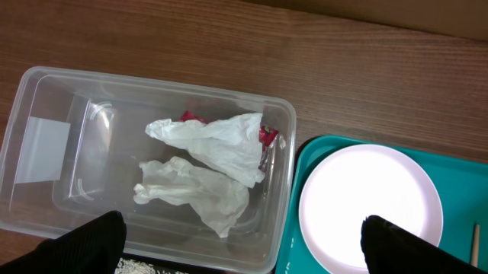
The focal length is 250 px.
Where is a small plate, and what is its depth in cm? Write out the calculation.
Location: (368, 182)
Edge pixels: (302, 231), (431, 181)
Apparent span = √((431 − 302)² + (231 − 181)²) = 138 px
Physical span ≈ 18.4 cm
Depth = focal length × physical span / apparent span = 250 × 18.4 / 138 = 33.3 cm
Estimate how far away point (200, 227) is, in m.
0.357
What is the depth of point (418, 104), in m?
0.358
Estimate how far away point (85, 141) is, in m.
0.374
